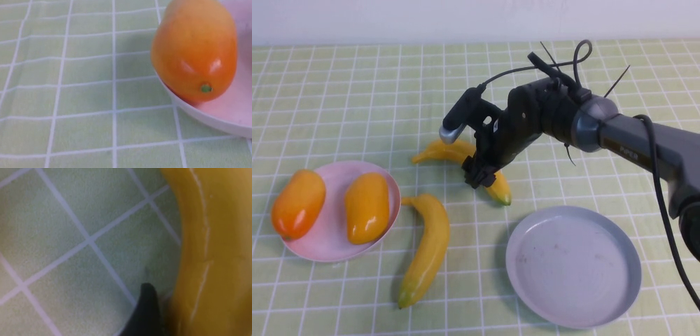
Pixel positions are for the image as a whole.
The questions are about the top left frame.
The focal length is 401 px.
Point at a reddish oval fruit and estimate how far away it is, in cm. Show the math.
Position in the image: (194, 45)
Opposite edges: (157, 31), (236, 66)
Apparent size = √((236 − 157)² + (66 − 31)²) = 86 px
Physical size ≈ 6.6 cm
Distance from the camera = focal length × physical size ÷ apparent size = 401 × 6.6 ÷ 86 = 30.8 cm
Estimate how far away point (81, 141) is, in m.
0.301
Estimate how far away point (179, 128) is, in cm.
30.3
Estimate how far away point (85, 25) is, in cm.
42.6
